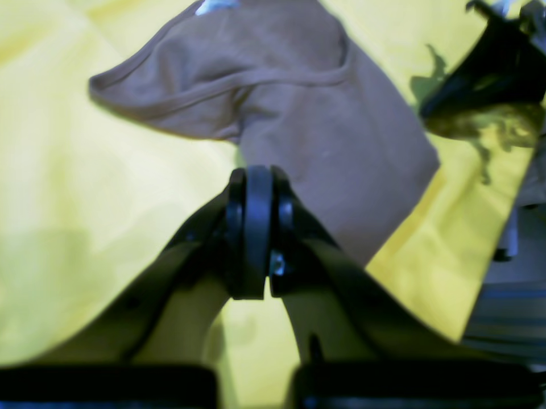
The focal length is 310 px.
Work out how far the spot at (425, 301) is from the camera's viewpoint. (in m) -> 0.262 m
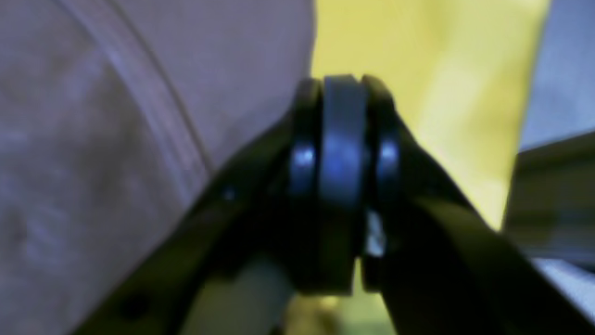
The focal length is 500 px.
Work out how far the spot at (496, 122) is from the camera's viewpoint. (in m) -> 0.202 m
